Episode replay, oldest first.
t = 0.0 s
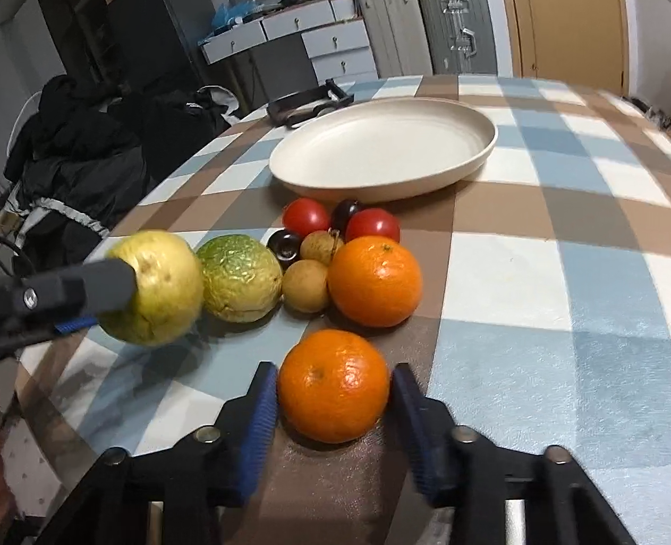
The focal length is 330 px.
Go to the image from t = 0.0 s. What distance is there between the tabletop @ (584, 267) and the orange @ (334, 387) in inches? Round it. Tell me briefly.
About 6 inches apart.
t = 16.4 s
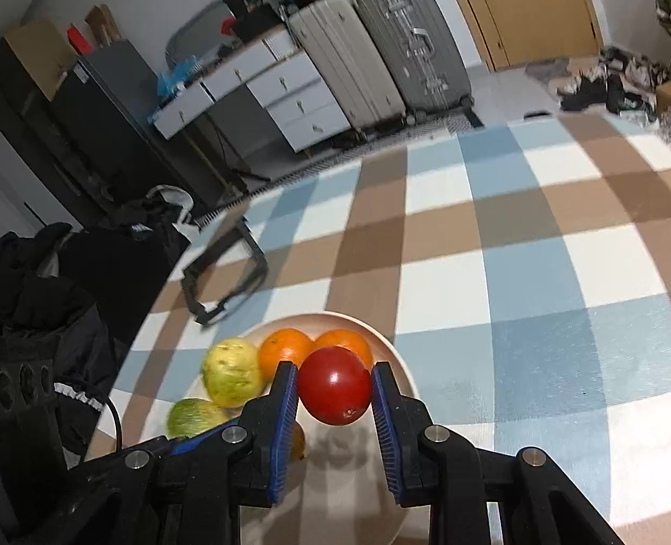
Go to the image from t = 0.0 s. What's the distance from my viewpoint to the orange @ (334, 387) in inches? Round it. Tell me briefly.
4 inches.
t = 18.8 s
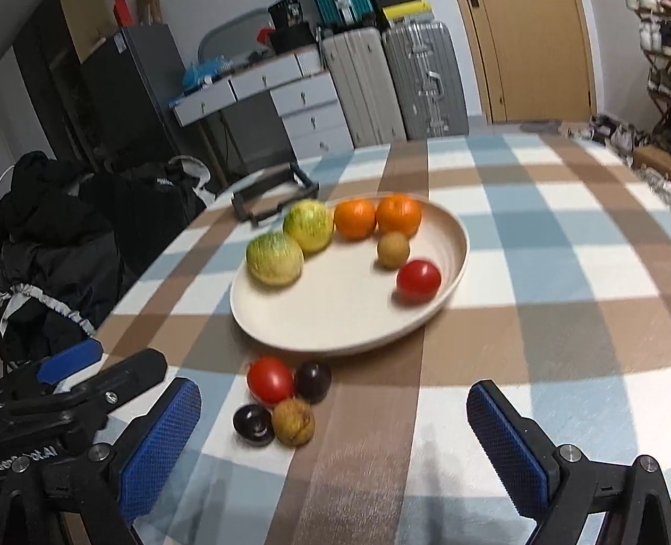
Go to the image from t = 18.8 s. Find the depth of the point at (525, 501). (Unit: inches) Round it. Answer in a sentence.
The point at (525, 501) sits about 2 inches away.
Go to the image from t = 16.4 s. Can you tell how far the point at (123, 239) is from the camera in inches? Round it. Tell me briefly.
Somewhere near 30 inches.
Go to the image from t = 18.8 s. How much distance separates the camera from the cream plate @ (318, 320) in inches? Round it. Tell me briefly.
Around 10 inches.
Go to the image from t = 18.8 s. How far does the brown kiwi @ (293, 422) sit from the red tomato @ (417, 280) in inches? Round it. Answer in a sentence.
My estimate is 5 inches.
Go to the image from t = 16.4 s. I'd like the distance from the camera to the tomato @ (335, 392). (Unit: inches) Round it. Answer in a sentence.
The camera is 5 inches from the tomato @ (335, 392).
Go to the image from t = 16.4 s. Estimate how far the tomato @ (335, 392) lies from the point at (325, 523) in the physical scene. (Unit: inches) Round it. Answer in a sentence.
It's about 5 inches.
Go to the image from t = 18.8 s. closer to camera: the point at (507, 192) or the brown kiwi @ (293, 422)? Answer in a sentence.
It looks like the brown kiwi @ (293, 422) is nearer.
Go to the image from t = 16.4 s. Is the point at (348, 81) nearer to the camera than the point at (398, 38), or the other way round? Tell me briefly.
The point at (398, 38), by the look of it.
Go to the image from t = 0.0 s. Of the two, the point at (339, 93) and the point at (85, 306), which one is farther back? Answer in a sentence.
I'd go with the point at (339, 93).
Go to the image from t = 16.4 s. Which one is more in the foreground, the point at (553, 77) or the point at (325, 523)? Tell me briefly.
The point at (325, 523), I think.
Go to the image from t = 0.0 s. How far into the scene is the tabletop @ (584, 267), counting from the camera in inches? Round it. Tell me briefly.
6 inches, roughly.
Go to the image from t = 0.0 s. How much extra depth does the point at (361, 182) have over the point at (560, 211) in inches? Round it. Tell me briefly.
Close to 3 inches.
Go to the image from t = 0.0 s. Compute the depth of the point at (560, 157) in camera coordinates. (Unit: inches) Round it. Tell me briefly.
Estimated at 10 inches.
